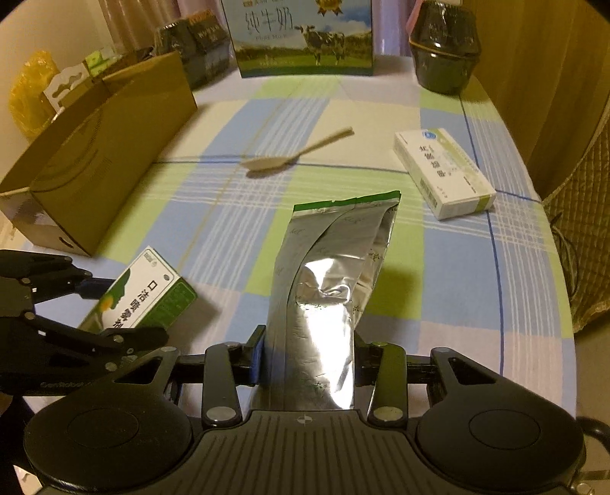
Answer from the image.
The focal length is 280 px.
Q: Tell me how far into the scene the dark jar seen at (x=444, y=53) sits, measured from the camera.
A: It's 0.315 metres away.
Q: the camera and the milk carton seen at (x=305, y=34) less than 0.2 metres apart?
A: no
